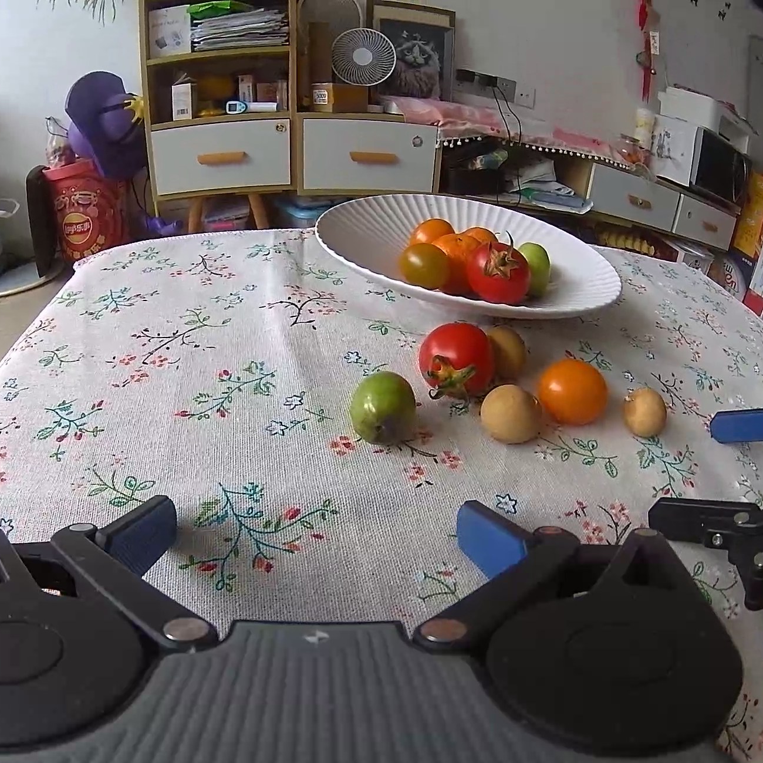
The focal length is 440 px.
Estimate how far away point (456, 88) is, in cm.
110.5
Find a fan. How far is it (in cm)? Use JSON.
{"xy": [364, 57], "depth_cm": 92.6}
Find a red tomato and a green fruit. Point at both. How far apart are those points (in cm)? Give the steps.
Red tomato: at (456, 358), depth ~ 18.9 cm
Green fruit: at (381, 407), depth ~ 16.9 cm
Gap across the image ~ 4.3 cm
Depth gap = 18.9 - 16.9 = 2.0 cm
Total distance = sqrt(gap across the image**2 + depth gap**2) = sqrt(4.3**2 + 2.0**2) = 4.7 cm
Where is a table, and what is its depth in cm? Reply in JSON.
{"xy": [152, 364], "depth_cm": 22.3}
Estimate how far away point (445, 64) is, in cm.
103.9
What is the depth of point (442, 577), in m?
0.13
